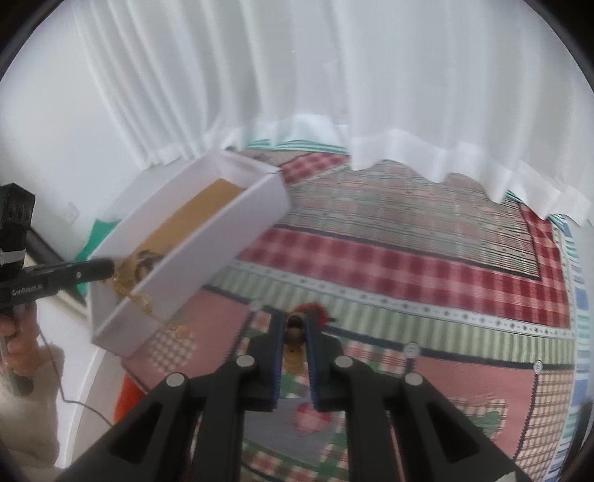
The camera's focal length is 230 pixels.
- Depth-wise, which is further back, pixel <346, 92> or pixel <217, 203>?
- Pixel <217, 203>, it's more distant.
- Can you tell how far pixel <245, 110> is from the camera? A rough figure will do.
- 583 millimetres from the camera.
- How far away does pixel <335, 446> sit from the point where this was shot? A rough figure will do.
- 203 millimetres or so.
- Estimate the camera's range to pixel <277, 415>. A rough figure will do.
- Pixel <277, 415> sits about 244 millimetres away.
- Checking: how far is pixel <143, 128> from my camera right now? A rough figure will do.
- Maybe 748 millimetres.
